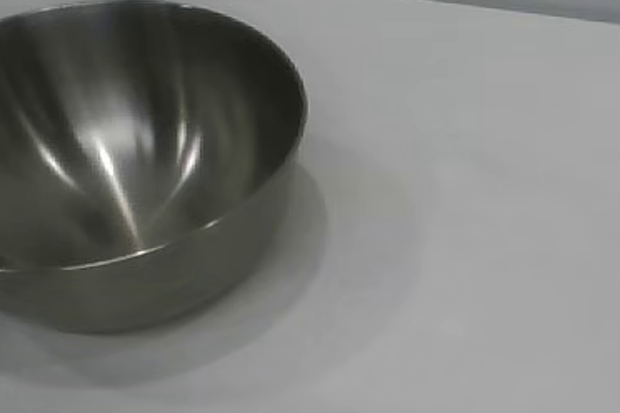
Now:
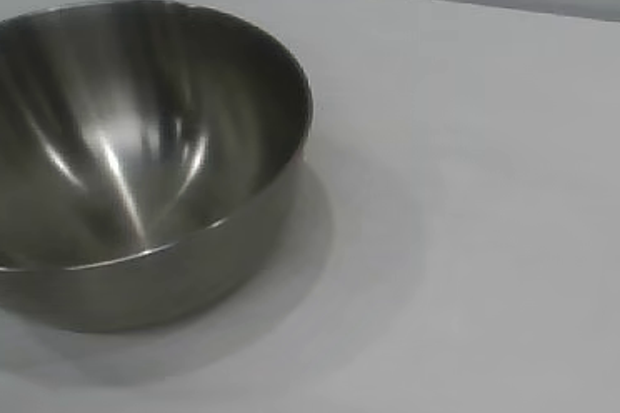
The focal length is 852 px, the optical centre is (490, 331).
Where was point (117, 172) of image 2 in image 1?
[111, 173]
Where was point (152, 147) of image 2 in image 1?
[146, 148]
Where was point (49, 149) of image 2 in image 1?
[42, 149]
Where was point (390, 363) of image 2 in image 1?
[386, 364]
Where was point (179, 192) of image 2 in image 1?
[173, 193]
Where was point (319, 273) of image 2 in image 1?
[314, 274]
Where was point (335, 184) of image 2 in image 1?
[330, 184]
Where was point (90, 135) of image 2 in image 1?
[84, 136]
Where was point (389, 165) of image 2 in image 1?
[383, 166]
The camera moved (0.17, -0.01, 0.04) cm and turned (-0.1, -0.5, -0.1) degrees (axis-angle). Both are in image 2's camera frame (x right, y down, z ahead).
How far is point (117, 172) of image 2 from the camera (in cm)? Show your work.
Same point in image 1: (111, 173)
Lens distortion: small
Without the rotation = (111, 173) rotated by (0.1, 0.5, 0.1) degrees = (120, 171)
Shift in x = 120 - 117 = 3 px, too small to triangulate
Depth: about 48.2 cm
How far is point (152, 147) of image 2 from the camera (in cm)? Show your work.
Same point in image 1: (146, 148)
Lens distortion: small
Without the rotation = (146, 148) rotated by (0.1, 0.5, 0.1) degrees = (155, 146)
Shift in x = 155 - 152 = 3 px, too small to triangulate
Depth: about 48.9 cm
